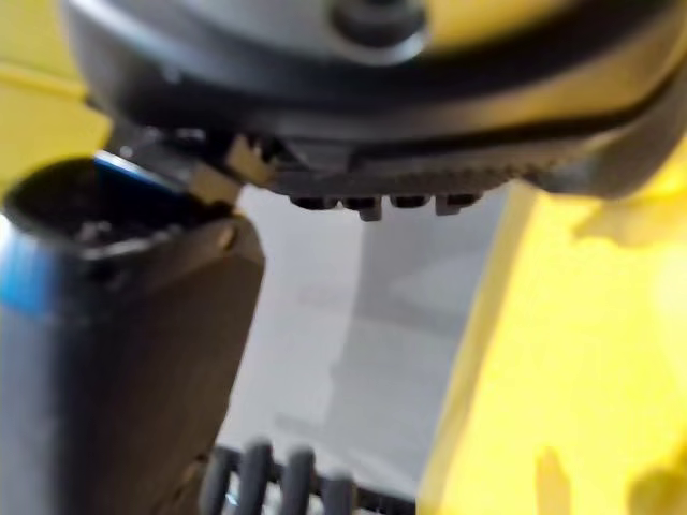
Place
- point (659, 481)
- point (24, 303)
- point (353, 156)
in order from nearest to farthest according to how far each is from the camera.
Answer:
point (24, 303)
point (353, 156)
point (659, 481)

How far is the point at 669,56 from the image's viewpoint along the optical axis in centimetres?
4.5

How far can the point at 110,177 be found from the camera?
0.049 meters

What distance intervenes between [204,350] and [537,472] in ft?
0.789

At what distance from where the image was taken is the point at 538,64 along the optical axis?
0.141 ft

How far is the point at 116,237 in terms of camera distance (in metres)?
0.040

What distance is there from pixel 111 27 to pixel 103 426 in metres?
0.054

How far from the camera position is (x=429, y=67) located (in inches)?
1.73

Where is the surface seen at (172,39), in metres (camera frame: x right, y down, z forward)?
(-0.023, -0.030, 0.043)

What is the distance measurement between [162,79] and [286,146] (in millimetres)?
20

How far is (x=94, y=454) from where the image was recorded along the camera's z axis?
45mm

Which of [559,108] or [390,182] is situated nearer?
[559,108]

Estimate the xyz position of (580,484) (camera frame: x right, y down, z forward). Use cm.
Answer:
(12.7, 12.1, 17.8)

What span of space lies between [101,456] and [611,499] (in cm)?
21.9

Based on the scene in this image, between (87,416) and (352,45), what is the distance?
0.196ft

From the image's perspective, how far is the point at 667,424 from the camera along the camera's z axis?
146 mm

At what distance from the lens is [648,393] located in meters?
0.158

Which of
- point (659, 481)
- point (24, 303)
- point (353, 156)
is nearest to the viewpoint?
point (24, 303)

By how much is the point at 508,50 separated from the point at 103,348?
0.063 m

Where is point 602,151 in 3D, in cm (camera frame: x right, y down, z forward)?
(5.1, -2.3, 6.5)

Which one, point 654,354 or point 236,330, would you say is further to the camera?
point 654,354

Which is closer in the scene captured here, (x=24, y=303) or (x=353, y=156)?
(x=24, y=303)

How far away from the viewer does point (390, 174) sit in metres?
0.067
